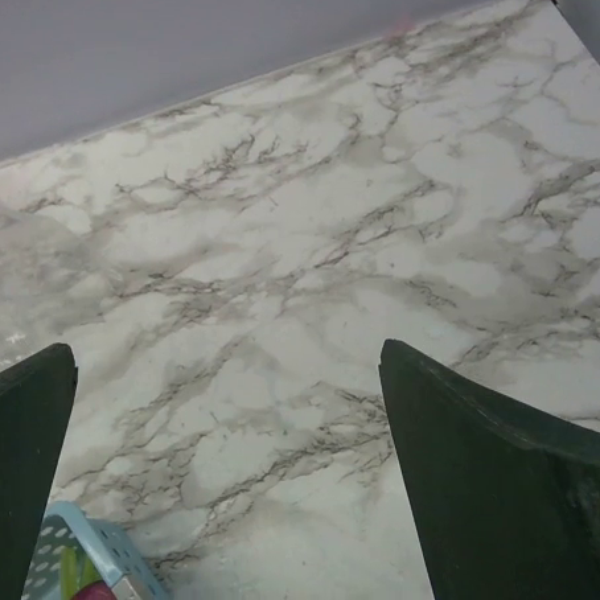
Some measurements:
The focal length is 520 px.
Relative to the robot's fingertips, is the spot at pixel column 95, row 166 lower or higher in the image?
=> higher
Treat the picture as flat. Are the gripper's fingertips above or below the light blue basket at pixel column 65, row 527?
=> above
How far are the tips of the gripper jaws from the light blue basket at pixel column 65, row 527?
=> 10.1 inches
